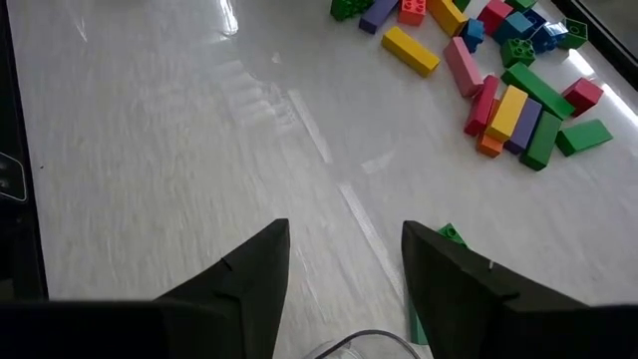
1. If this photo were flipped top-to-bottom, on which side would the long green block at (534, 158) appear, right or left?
Right
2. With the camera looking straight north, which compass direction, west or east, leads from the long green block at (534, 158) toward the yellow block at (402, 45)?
West
